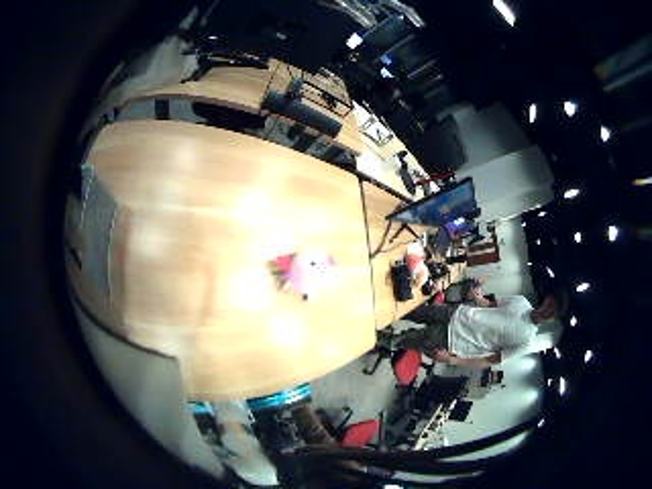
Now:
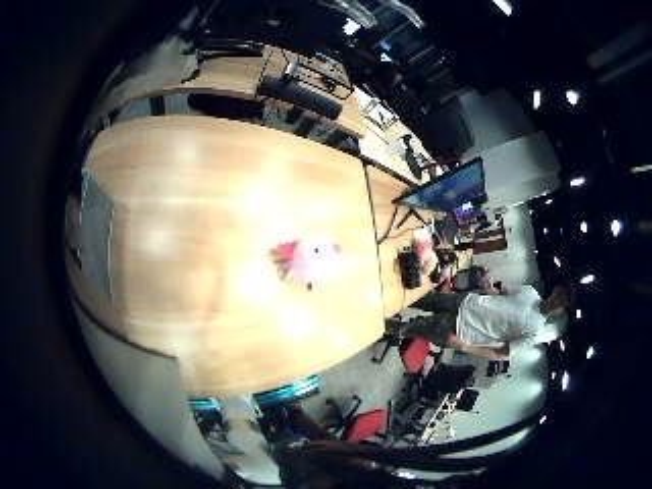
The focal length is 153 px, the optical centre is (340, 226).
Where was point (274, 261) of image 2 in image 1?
[271, 272]
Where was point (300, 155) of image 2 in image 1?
[299, 171]
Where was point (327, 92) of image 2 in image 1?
[327, 109]
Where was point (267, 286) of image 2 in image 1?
[265, 296]
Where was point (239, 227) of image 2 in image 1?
[240, 238]
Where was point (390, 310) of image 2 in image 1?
[381, 322]
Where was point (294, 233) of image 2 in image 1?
[292, 246]
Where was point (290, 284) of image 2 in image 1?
[286, 294]
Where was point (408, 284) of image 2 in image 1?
[400, 296]
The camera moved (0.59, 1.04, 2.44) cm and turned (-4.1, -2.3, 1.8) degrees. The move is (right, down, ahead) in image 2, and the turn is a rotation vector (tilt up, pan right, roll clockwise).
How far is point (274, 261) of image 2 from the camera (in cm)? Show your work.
In image 1: (271, 272)
Lens distortion: small
With the camera's turn undone = (271, 272) rotated by (4.1, 2.3, -1.8) degrees = (281, 262)
Shift in x = 281 − 274 = 7 px, too small to triangulate
Estimated depth ≈ 35.3 cm
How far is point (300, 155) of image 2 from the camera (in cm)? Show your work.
In image 1: (299, 171)
Lens distortion: small
With the camera's turn undone = (299, 171) rotated by (4.1, 2.3, -1.8) degrees = (303, 160)
Shift in y = 160 − 155 = 5 px, too small to triangulate
Estimated depth ≈ 46.6 cm
